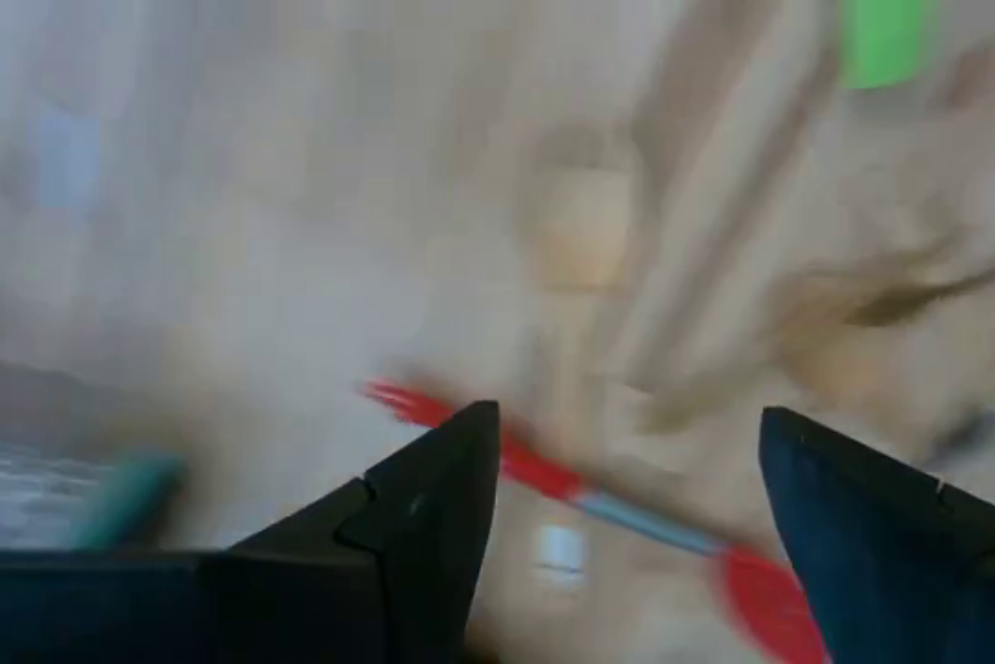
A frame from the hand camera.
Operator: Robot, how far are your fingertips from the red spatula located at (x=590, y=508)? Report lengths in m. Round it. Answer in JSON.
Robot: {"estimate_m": 0.26}
